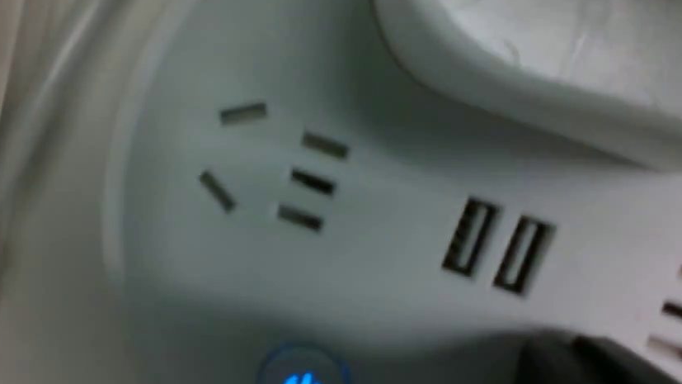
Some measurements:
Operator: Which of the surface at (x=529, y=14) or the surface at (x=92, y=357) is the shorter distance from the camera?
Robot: The surface at (x=529, y=14)
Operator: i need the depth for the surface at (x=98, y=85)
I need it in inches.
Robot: 5.6 in
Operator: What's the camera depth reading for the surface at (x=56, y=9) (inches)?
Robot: 5.4 in
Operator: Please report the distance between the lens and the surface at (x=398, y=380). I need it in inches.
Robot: 4.9 in
